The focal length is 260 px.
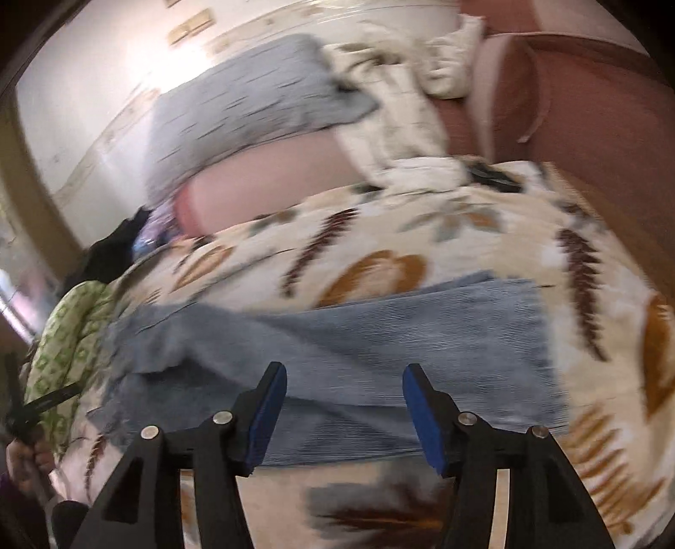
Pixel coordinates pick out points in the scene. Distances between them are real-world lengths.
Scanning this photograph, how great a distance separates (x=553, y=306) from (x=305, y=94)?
1.826 feet

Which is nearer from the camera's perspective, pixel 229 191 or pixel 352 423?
pixel 352 423

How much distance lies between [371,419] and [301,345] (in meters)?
0.095

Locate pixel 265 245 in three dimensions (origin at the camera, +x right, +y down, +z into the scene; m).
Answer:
(-0.140, -0.057, 0.492)

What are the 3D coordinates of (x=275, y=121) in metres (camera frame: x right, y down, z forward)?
(-0.135, -0.338, 0.492)

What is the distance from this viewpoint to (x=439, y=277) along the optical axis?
0.293m

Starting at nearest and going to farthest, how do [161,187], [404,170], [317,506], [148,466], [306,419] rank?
1. [148,466]
2. [317,506]
3. [306,419]
4. [404,170]
5. [161,187]

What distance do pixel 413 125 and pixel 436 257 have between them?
0.956 feet

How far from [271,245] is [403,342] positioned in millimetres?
342

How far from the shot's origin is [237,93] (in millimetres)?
478

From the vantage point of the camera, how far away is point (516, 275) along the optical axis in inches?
10.03

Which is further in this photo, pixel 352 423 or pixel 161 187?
pixel 161 187

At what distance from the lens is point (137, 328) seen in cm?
30.4

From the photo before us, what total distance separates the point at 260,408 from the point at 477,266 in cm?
29.2

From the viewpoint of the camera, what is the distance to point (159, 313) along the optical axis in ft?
1.016

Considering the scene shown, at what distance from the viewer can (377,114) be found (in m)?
0.476

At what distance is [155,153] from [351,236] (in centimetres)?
59.9

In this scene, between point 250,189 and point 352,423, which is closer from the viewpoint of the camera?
point 352,423

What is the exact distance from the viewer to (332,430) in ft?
0.623

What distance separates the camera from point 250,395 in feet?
0.281

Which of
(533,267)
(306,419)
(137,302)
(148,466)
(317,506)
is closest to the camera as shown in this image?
(148,466)

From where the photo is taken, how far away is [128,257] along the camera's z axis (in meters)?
0.664

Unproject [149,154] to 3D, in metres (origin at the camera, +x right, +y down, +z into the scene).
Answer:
(-0.527, -0.352, 0.536)
